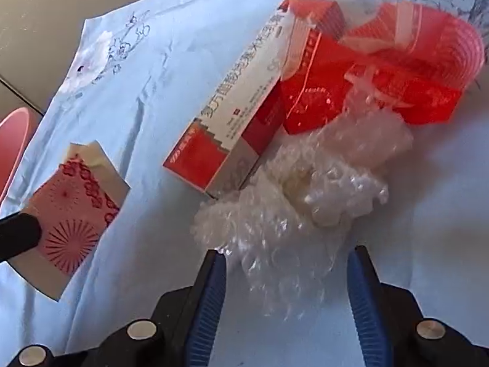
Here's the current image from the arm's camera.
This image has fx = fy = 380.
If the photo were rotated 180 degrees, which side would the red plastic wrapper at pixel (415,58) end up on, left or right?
left
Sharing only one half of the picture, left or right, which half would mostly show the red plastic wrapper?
right
